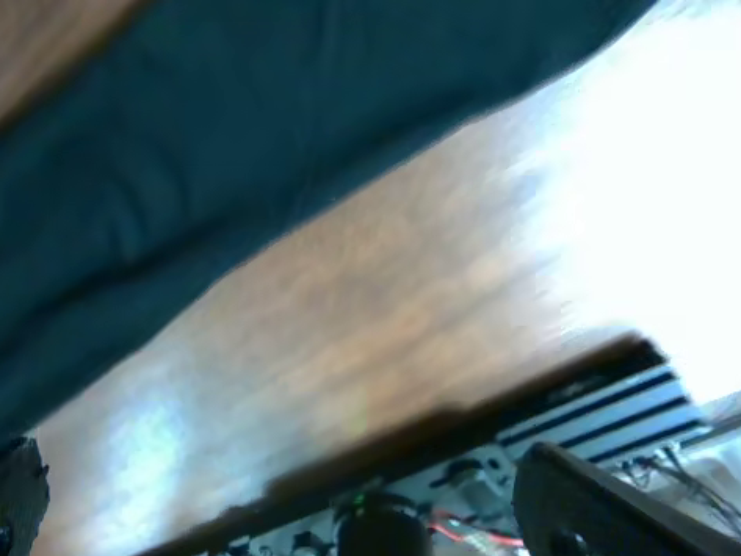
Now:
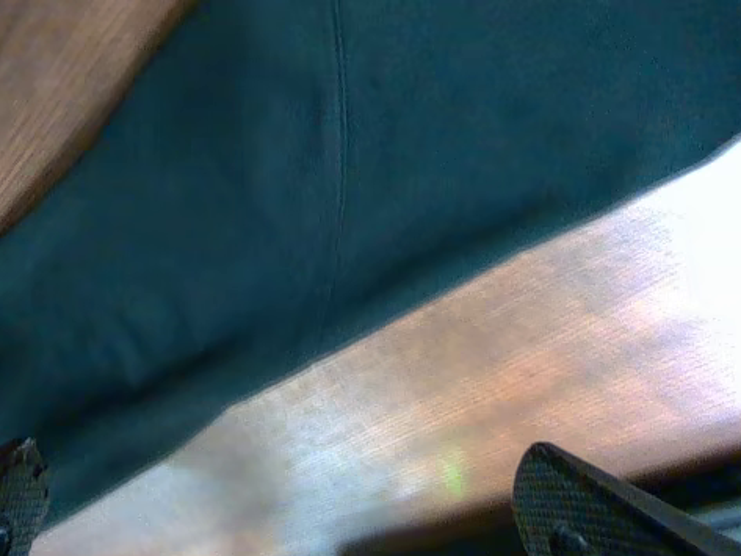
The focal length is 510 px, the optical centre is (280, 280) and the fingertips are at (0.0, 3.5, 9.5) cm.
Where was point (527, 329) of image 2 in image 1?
[407, 287]
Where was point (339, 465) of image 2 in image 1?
[268, 407]
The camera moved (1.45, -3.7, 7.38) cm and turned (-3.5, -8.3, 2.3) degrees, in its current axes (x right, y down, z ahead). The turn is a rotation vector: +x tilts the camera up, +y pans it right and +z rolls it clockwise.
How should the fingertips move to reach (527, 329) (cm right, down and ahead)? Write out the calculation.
Same point in image 1: (407, 287)
Lens distortion: small
Corrected for the turn = (407, 287) rotated by (3.5, 8.3, -2.3) degrees = (489, 248)
Disparity in y = 248 - 329 = -81 px
Pixels from centre = 248 - 280 = -32 px
Depth = (focal length * move down - pixels from centre * move ahead) / disparity = (510 * (-3.7) - (-32) * 7.38) / (-81) = (-1887 - (-236.16)) / (-81) = -1650.84 / (-81) = 20.4 cm
Right of the camera = (x - centre x) * depth / focal length = (527 - 280) * 20.4 / 510 = 9.9 cm
Down from the camera = (y - centre y) * depth / focal length = (329 - 280) * 20.4 / 510 = 2.0 cm
Offset = (right, down, depth) - fingertips = (9.9, 2.0, 20.4) - (0.0, 3.5, 9.5) = (9.9, -1.5, 10.9) cm
Is that point where the fingertips would close? no
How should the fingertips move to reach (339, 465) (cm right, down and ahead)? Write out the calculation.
Same point in image 1: (268, 407)
Lens distortion: small
Corrected for the turn = (268, 407) rotated by (3.5, 8.3, -2.3) degrees = (346, 374)
Disparity in y = 374 - 465 = -91 px
Pixels from centre = 374 - 280 = 94 px
Depth = (focal length * move down - pixels from centre * move ahead) / disparity = (510 * (-3.7) - 94 * 7.38) / (-91) = (-1887 - 693.72) / (-91) = -2580.72 / (-91) = 28.4 cm
Right of the camera = (x - centre x) * depth / focal length = (339 - 280) * 28.4 / 510 = 3.3 cm
Down from the camera = (y - centre y) * depth / focal length = (465 - 280) * 28.4 / 510 = 10.3 cm
Offset = (right, down, depth) - fingertips = (3.3, 10.3, 28.4) - (0.0, 3.5, 9.5) = (3.3, 6.8, 18.9) cm
Is that point where the fingertips would close? no
